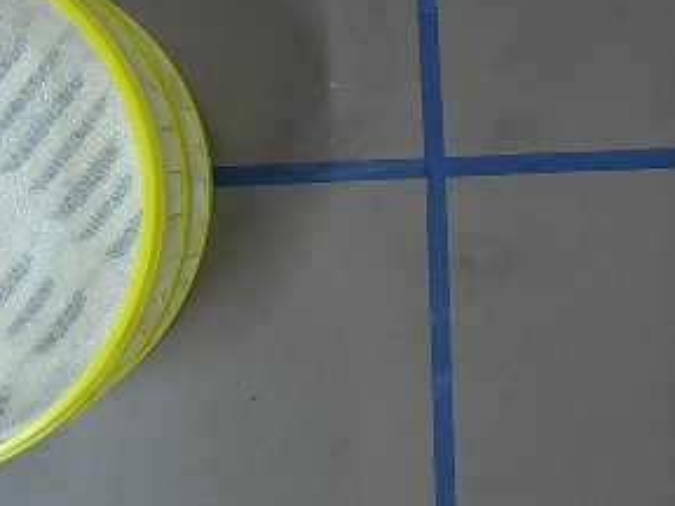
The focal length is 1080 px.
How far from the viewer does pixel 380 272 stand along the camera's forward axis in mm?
532

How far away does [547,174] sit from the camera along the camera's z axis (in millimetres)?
523

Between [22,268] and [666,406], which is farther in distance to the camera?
[666,406]

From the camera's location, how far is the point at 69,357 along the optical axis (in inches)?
17.93

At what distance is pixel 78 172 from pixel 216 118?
0.324ft

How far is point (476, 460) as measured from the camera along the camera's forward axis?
0.541m

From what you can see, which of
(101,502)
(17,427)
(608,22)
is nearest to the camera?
(17,427)

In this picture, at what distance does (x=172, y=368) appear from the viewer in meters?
0.543

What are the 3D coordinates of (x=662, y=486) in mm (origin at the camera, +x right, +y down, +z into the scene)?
(159, 113, 538)

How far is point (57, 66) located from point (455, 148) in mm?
192

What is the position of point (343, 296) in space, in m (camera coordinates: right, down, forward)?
(0.003, 0.021, 0.535)

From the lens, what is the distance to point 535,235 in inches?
20.73

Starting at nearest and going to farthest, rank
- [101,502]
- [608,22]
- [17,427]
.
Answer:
1. [17,427]
2. [608,22]
3. [101,502]

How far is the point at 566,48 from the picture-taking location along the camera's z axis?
51.5 cm

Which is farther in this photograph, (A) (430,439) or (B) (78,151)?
(A) (430,439)

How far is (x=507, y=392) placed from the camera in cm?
53.6

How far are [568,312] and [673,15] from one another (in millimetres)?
154

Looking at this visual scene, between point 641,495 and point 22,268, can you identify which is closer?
point 22,268

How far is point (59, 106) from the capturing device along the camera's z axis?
1.454 feet

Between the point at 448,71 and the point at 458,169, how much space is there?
1.90 inches

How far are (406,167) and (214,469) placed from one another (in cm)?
17.5

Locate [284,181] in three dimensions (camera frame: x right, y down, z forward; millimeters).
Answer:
(-26, -35, 529)

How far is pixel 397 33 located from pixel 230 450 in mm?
220
